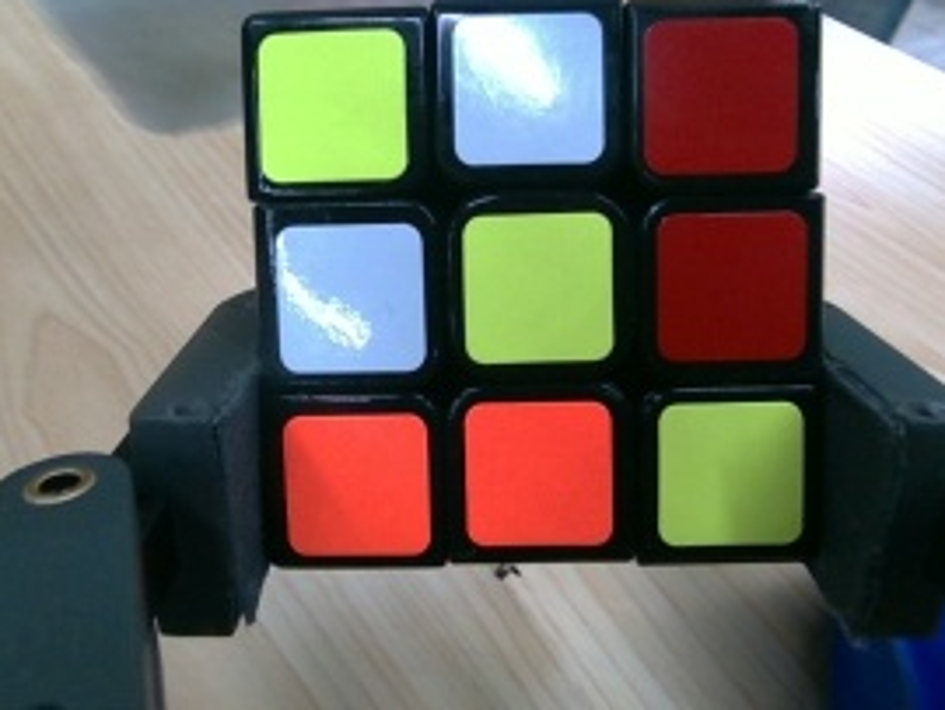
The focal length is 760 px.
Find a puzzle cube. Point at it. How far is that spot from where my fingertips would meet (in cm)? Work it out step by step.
Where the fingertips would meet: pixel (516, 334), depth: about 11.2 cm
Puzzle cube: pixel (530, 288), depth: about 7.9 cm
Forward = object depth - fingertip depth = 7.9 - 11.2 = -3.3 cm
Right of the fingertips: about -0.1 cm
Down from the fingertips: about -0.7 cm
Distance = sqrt(forward^2 + right^2 + down^2) = sqrt((-3.3)^2 + (-0.1)^2 + (-0.7)^2) = 3.4 cm
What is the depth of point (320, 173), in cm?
8.0
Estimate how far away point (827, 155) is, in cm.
33.2
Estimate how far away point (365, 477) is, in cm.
8.1
